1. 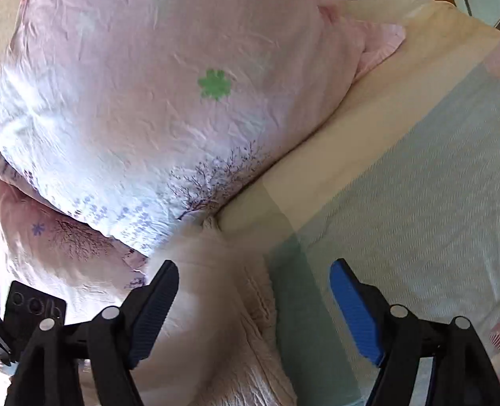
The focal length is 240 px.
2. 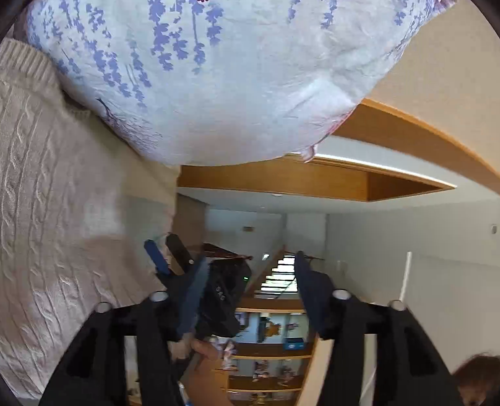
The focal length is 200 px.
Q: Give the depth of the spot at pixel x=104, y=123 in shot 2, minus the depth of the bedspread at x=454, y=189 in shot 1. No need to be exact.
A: 0.07 m
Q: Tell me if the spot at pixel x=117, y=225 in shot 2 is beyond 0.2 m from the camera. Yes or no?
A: Yes
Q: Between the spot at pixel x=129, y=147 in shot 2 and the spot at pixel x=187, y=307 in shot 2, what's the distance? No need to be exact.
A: About 0.27 m
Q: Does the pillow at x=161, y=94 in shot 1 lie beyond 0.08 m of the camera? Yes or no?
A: Yes
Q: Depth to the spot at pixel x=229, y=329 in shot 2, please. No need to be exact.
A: About 0.24 m
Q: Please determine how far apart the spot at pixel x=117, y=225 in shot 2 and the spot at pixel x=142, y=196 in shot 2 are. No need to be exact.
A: About 0.09 m
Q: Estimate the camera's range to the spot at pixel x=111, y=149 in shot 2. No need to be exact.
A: About 0.21 m
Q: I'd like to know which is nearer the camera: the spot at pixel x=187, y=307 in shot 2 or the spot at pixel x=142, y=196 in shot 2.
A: The spot at pixel x=187, y=307 in shot 2
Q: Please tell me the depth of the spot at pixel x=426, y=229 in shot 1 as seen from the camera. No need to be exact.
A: About 0.13 m
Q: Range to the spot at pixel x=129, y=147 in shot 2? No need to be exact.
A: About 0.26 m
